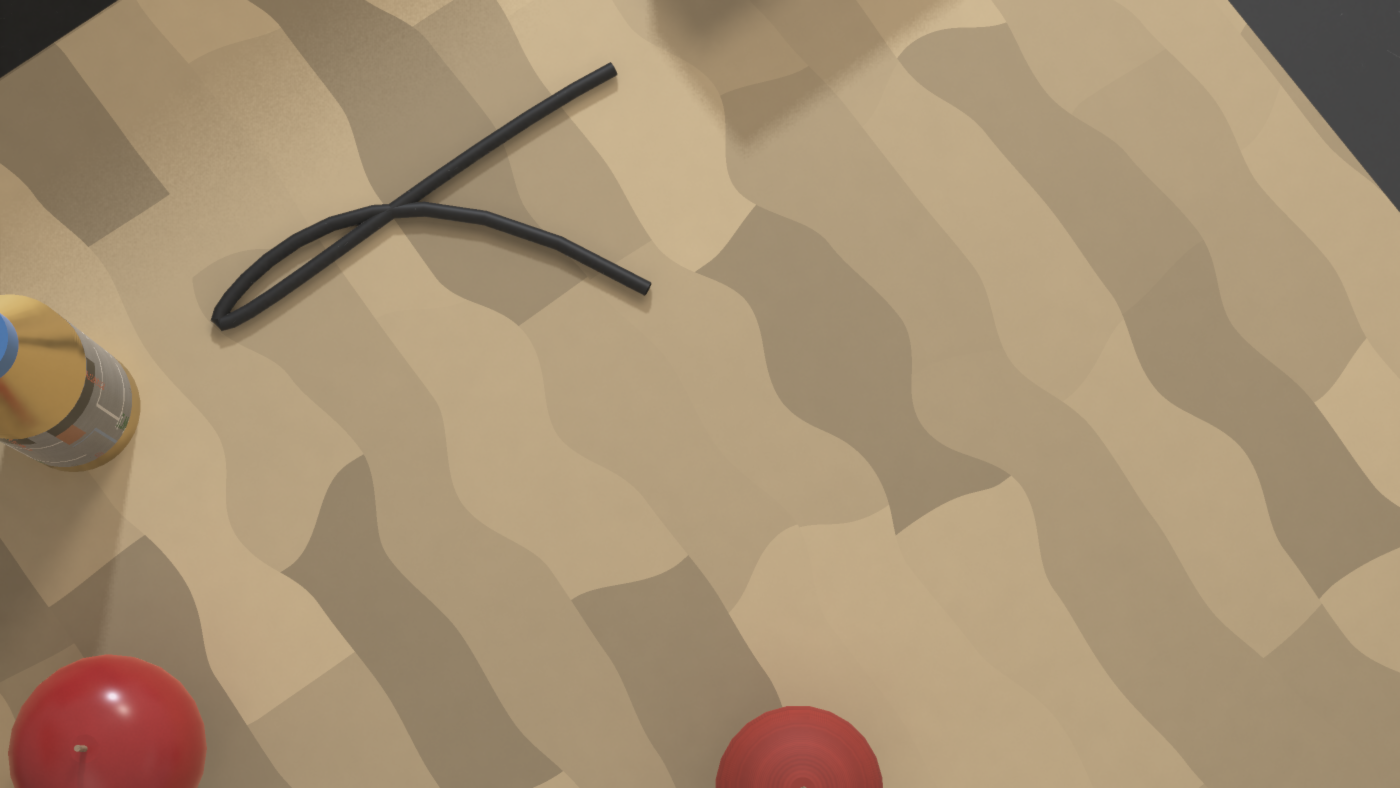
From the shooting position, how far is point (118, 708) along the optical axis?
869mm

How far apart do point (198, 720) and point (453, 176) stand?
266mm

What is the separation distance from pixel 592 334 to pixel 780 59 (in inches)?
6.11

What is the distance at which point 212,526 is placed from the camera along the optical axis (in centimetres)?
95.2

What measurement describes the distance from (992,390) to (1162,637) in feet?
0.43

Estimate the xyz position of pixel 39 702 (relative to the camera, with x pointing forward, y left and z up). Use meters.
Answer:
(0.876, 0.268, -0.125)

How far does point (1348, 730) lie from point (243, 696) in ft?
1.58

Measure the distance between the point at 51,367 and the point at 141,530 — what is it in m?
0.12

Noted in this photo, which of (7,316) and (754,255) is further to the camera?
(754,255)

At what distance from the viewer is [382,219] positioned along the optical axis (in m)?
0.97

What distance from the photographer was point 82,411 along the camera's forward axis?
884 millimetres

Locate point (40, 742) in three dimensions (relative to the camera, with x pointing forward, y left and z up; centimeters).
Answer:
(86.6, 26.4, -14.0)

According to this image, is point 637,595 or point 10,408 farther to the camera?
point 637,595

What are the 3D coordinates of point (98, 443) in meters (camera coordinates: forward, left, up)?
(0.926, 0.258, -0.021)

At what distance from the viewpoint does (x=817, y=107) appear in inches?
38.96

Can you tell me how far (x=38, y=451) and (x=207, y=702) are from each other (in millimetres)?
132

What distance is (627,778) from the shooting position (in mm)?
933

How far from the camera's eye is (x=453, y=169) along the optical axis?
97.7cm

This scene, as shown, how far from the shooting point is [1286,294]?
97.4 centimetres

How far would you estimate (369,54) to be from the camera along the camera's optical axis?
0.99 m

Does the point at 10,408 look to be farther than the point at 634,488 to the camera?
No
